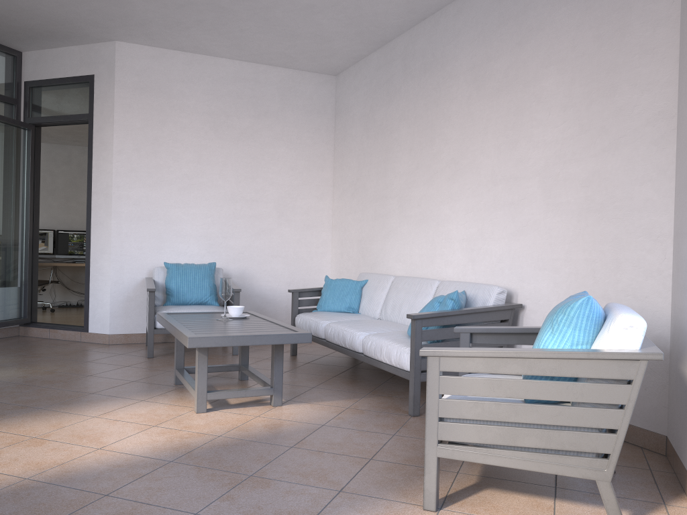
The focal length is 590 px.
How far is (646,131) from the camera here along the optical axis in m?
3.02

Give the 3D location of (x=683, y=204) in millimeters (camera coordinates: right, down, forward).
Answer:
(1515, -238, 2653)

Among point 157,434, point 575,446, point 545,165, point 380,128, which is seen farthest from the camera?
point 380,128

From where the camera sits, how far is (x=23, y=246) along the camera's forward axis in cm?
597

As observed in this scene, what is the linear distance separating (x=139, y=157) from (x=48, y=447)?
11.7 ft

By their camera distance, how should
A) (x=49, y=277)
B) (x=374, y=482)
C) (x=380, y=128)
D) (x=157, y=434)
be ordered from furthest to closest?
(x=49, y=277) → (x=380, y=128) → (x=157, y=434) → (x=374, y=482)

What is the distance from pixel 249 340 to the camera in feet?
10.8

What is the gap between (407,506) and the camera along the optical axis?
7.33 ft

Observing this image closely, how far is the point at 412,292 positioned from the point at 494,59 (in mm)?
1778

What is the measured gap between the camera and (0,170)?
5643 millimetres

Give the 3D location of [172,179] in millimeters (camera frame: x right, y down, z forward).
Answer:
(-1695, -776, 5908)

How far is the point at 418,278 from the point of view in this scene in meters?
4.61

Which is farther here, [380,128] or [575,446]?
[380,128]

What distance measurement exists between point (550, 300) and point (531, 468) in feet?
5.58

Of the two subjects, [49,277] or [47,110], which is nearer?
[47,110]

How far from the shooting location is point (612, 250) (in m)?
3.19

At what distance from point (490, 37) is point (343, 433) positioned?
9.40 ft

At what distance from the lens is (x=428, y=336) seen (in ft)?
11.5

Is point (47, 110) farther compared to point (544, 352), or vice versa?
point (47, 110)

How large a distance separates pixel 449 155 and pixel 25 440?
3.36 m

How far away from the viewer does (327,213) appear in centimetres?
660

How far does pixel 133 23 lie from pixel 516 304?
13.2 feet

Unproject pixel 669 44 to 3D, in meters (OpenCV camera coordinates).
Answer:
(1.60, -1.04, 2.91)
